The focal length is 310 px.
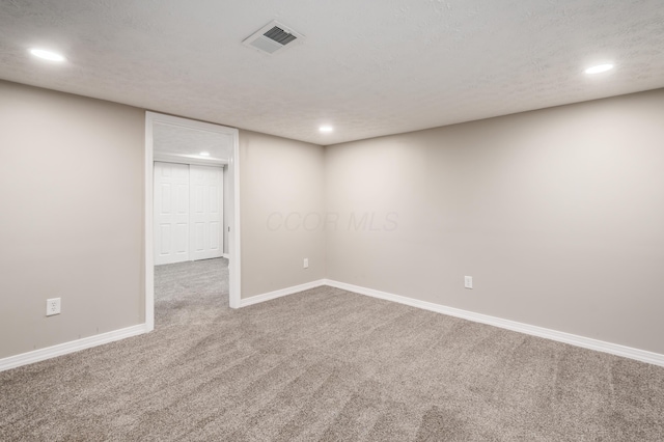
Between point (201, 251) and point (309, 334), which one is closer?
point (309, 334)

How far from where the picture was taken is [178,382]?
2.21 metres

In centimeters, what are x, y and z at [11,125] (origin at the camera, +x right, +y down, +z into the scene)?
(-250, -75, 241)

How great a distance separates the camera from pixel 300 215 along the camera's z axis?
4.60m

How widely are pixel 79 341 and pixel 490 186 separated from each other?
423 centimetres

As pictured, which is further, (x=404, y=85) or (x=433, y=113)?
(x=433, y=113)

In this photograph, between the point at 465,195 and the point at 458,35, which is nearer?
the point at 458,35

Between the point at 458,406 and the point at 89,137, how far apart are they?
362cm

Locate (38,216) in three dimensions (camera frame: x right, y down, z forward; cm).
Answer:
(-241, -4, 253)

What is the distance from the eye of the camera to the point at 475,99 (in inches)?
106

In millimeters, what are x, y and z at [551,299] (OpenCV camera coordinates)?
(2128, 759, 2990)

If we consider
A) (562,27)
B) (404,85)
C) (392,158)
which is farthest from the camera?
(392,158)

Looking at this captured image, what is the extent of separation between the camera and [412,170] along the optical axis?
3955 mm

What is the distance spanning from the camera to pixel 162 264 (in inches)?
254

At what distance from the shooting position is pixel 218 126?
143 inches

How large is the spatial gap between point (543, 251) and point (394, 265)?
66.9 inches

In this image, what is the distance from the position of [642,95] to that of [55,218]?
500 cm

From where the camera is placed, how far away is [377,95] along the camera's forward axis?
264 centimetres

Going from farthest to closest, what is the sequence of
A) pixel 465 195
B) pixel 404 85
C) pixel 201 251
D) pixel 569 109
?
pixel 201 251, pixel 465 195, pixel 569 109, pixel 404 85

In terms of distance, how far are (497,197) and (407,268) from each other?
1.39 m

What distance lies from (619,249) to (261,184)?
12.4 feet

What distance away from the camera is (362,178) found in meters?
4.46

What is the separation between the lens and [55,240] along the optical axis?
2.61 m
